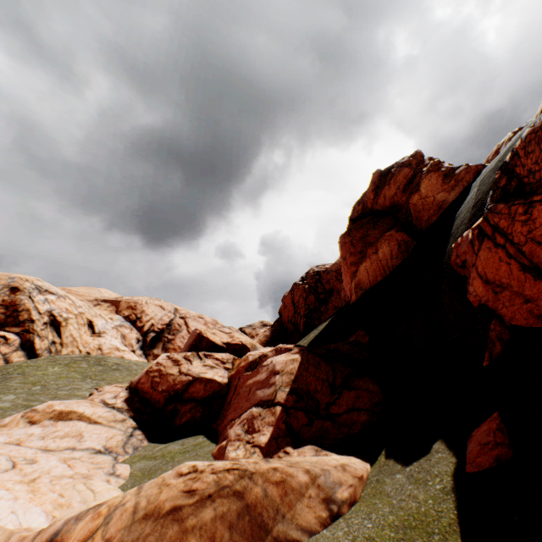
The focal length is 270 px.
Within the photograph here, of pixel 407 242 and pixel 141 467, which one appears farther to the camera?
pixel 407 242

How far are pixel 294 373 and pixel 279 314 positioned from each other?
35.5 metres

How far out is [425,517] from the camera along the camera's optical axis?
4.92m

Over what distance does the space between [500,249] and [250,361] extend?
13208 mm

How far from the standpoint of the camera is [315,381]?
11594mm

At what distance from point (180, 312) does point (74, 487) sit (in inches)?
2411

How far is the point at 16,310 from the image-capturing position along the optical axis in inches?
1341

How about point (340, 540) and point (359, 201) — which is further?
point (359, 201)

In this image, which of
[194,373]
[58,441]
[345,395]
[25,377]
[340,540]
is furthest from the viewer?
[25,377]

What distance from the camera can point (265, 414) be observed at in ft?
34.8

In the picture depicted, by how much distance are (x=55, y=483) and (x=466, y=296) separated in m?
14.6

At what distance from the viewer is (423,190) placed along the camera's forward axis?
56.7 ft

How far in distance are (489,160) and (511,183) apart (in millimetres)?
13261

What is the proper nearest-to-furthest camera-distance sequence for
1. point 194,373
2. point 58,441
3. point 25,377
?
1. point 58,441
2. point 194,373
3. point 25,377

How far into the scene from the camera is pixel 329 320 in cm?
2884

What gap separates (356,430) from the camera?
28.8 ft

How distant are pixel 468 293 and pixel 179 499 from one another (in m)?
9.27

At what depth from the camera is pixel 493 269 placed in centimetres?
693

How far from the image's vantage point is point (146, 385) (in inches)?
643

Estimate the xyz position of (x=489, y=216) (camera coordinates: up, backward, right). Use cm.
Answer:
(134, -663, 535)

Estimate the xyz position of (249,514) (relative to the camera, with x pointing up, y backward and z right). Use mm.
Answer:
(-5040, -5609, -447)

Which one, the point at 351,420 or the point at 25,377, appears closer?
the point at 351,420

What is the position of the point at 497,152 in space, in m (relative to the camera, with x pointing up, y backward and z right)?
(6.92, -15.87, 13.26)
